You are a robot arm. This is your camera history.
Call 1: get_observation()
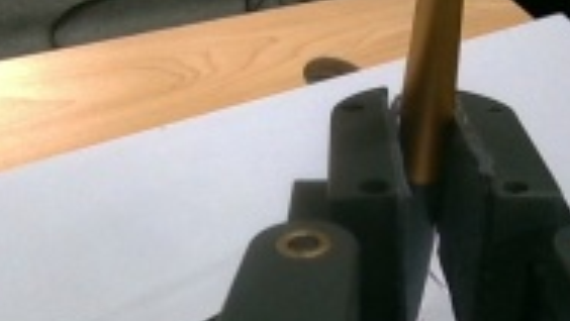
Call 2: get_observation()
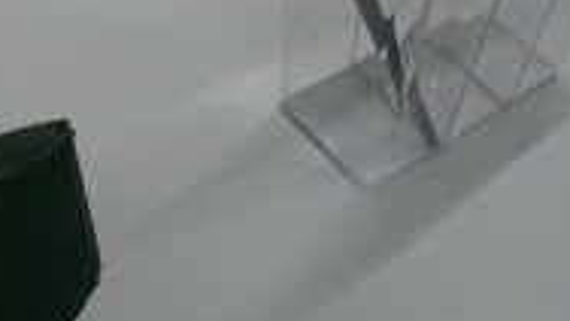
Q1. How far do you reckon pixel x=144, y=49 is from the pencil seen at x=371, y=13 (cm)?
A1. 13.0 cm

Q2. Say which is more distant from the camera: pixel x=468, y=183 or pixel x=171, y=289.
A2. pixel x=468, y=183

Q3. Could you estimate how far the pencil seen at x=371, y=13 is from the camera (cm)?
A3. 20.1 cm

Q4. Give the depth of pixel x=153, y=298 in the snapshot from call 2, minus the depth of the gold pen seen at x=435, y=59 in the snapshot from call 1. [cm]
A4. 12.1 cm

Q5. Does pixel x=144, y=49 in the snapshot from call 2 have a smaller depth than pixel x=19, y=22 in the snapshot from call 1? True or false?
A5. true

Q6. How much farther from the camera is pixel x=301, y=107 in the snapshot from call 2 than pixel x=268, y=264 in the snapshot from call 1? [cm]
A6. 18.6 cm

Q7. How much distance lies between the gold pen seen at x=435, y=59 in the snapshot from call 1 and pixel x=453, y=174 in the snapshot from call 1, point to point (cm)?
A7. 1.8 cm

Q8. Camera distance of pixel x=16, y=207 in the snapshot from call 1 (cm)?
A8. 32.3 cm

